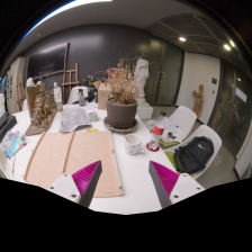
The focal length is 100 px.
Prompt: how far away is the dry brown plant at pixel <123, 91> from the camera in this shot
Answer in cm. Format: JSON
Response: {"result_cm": 64.0}

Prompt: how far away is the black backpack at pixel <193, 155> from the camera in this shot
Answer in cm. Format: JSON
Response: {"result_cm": 73.3}

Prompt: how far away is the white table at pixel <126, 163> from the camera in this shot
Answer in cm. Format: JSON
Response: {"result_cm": 48.0}

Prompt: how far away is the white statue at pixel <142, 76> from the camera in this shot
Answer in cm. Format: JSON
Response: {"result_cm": 217.6}

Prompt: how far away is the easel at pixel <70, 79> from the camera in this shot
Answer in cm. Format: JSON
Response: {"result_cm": 203.1}

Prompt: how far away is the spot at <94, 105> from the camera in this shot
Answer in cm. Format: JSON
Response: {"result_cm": 111.5}

